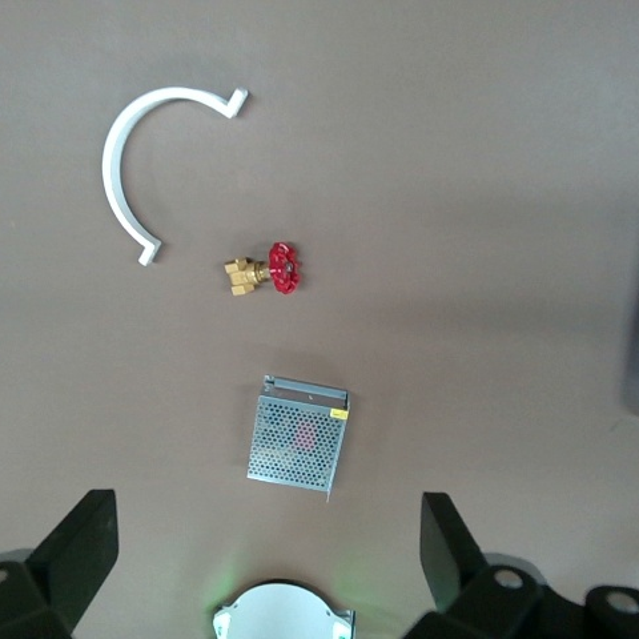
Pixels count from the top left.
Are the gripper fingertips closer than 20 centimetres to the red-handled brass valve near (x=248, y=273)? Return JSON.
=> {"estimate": false}
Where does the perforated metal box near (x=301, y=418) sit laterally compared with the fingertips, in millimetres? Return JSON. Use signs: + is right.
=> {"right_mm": 10}
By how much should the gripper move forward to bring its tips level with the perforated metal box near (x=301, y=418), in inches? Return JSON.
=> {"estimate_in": 15.5}
